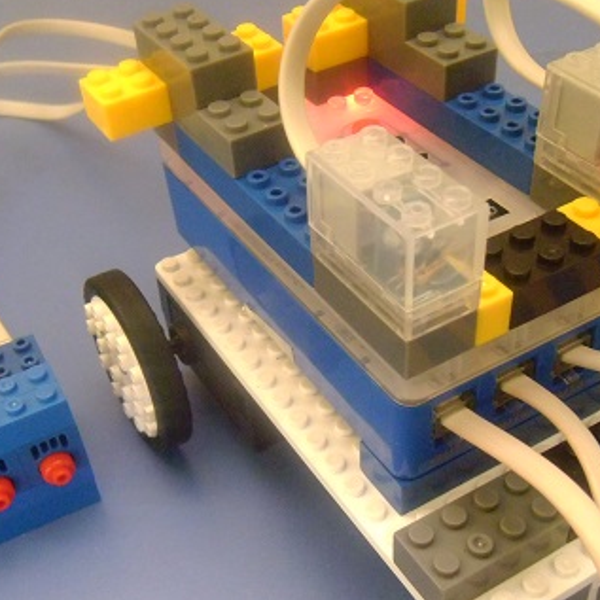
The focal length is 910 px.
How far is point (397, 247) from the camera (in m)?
0.157
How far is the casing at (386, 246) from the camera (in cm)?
16.5
